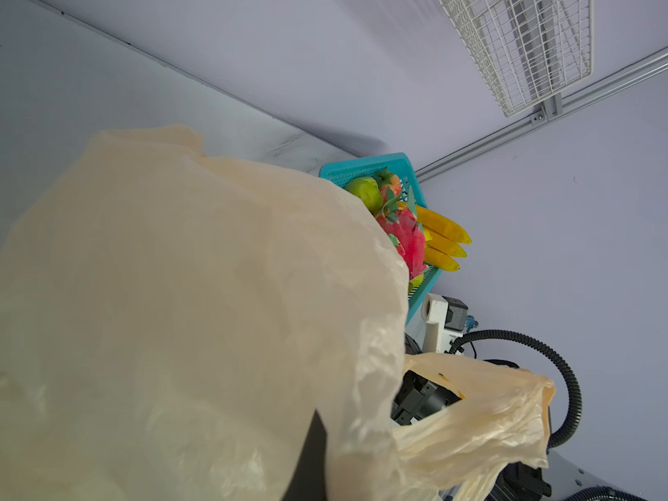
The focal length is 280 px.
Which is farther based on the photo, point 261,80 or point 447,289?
point 447,289

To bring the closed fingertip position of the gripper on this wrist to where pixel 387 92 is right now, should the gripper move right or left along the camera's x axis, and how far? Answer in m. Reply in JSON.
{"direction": "right", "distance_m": 0.101}

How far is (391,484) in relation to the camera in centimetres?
8.0

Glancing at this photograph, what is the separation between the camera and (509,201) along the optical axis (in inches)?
28.67

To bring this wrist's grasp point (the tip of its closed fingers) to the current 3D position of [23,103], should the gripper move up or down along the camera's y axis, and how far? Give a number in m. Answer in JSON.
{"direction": "up", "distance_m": 0.174}

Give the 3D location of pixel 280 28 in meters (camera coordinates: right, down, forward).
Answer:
(-0.071, -0.275, 0.371)

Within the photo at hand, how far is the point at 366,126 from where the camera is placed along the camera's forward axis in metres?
0.611

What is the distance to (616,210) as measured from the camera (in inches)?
23.51

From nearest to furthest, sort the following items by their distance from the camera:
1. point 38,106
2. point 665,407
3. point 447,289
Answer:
point 38,106, point 665,407, point 447,289

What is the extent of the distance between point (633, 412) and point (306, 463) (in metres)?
0.855

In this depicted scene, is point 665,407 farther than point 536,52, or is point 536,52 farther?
point 665,407

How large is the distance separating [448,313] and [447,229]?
0.286m

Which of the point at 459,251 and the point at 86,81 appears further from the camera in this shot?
the point at 459,251

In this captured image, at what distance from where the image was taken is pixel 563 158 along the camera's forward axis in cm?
65.6

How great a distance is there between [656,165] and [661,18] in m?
0.247

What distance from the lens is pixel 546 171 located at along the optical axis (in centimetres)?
67.7

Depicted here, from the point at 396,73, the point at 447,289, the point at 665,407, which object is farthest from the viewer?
the point at 447,289

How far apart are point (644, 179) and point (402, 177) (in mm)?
491

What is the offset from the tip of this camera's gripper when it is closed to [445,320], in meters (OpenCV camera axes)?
(0.136, 0.031, 0.249)

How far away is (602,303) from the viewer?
610 millimetres

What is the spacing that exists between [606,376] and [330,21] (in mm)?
841

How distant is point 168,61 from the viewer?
1.262ft

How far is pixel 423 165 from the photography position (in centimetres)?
84.7

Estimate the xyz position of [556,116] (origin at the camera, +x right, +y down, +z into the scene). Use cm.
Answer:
(52.4, -29.5, 64.9)

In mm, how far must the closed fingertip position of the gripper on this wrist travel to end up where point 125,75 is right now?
411

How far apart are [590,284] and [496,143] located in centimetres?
38.4

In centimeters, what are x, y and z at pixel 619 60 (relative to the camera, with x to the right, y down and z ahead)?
(56.8, -35.3, 54.5)
